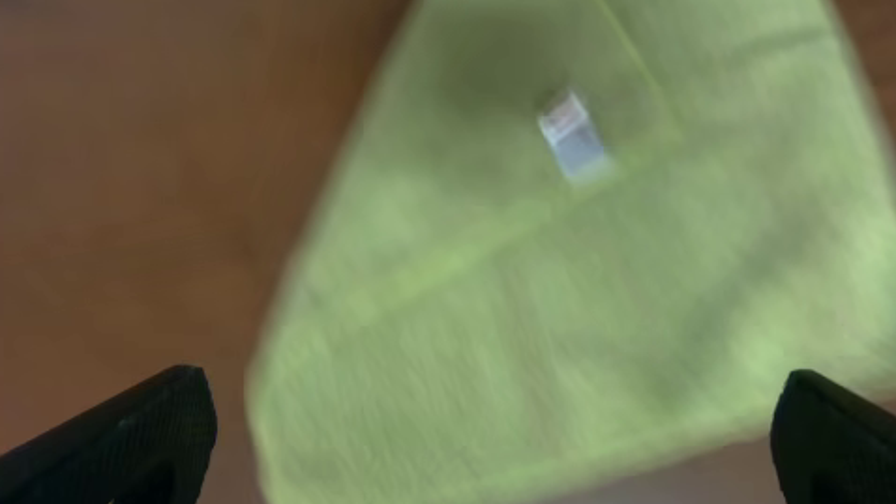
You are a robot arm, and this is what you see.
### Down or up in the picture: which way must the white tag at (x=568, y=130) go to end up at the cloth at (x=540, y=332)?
Down

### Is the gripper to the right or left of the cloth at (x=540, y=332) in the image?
Left

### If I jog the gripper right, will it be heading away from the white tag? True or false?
False

